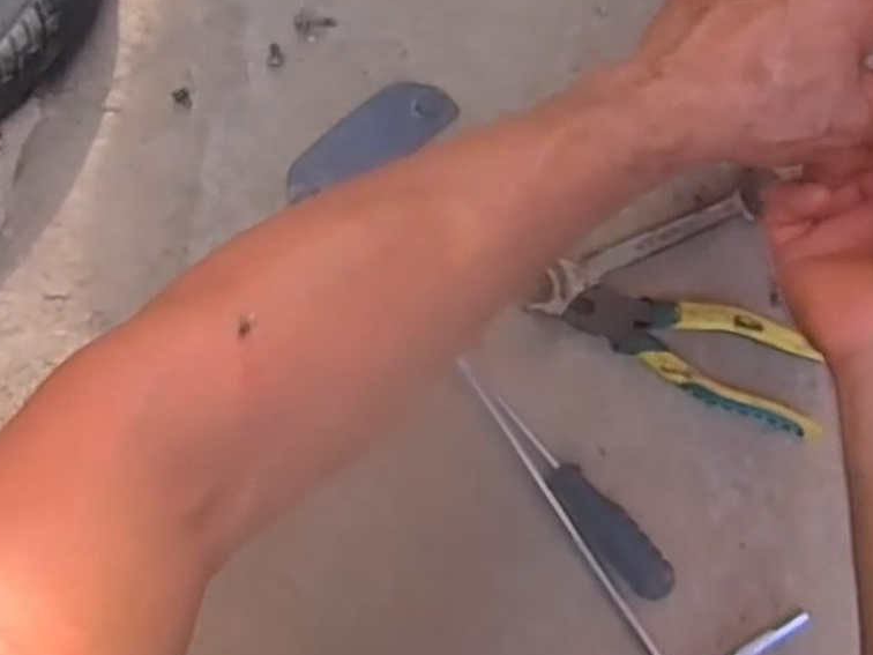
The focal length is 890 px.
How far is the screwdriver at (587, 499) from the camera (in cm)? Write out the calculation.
Edges: (500, 402), (664, 599)
Actual size across the view: about 16.3 cm
Size in the image = sqrt((664 - 500)^2 + (599 - 402)^2) = 256 px
Distance = focal length * actual size / size in the image = 890 * 16.3 / 256 = 56.7 cm
